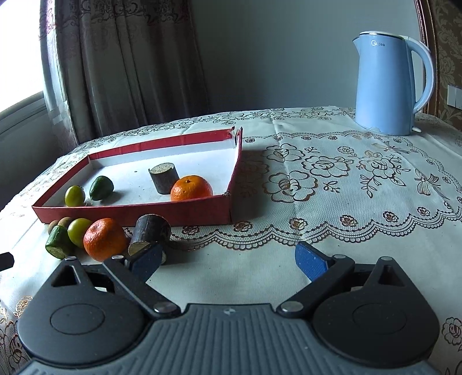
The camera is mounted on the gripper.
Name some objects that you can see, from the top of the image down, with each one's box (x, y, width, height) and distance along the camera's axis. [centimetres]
1. grey curtain: [40, 0, 168, 152]; 69.4 cm
2. blue electric kettle: [353, 31, 82, 105]; 33.3 cm
3. red and white box: [32, 127, 210, 99]; 33.8 cm
4. dark cylindrical stem piece: [149, 163, 30, 32]; 25.3 cm
5. green cucumber piece: [89, 176, 25, 25]; 26.9 cm
6. small green fruit: [64, 185, 21, 22]; 25.4 cm
7. dark cylindrical stem piece: [128, 214, 43, 42]; 16.9 cm
8. small brown nut: [58, 217, 15, 11]; 20.3 cm
9. small green fruit: [67, 218, 25, 30]; 18.4 cm
10. green cucumber piece: [45, 225, 30, 34]; 17.1 cm

